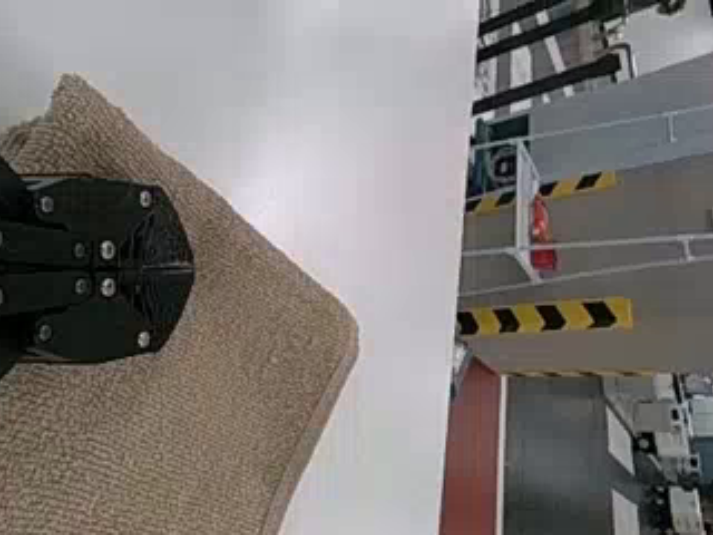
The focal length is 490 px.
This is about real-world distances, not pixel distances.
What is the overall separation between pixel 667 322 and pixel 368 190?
1899mm

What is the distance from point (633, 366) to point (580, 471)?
2.571m

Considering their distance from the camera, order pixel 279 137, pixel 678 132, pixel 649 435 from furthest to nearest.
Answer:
pixel 649 435
pixel 678 132
pixel 279 137

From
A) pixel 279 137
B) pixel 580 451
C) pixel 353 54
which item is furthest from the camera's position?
pixel 580 451

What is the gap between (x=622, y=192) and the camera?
2075 mm

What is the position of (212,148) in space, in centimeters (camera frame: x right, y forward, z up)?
(-7.4, 24.8, 6.1)

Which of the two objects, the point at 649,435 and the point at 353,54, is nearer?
the point at 353,54

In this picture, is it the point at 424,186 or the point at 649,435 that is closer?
the point at 424,186

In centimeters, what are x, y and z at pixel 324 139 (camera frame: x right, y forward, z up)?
(-2.2, 33.0, 8.7)

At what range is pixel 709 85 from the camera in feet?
6.890

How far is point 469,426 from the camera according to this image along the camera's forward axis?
2.528 metres

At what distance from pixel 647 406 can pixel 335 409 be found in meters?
8.502

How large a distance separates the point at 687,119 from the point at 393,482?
2.294 meters

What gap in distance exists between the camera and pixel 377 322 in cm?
35.3

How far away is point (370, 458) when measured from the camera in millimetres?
324

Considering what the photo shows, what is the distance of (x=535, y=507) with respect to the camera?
3.205 m

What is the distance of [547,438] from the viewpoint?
362.4cm

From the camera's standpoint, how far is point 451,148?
501 millimetres

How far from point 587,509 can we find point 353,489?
5054 millimetres

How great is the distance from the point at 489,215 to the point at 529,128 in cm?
55.6

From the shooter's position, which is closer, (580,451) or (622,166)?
(622,166)

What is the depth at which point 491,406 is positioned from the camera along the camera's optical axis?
9.208 ft

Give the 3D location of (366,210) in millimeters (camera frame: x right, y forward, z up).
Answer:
(7, 359, 42)
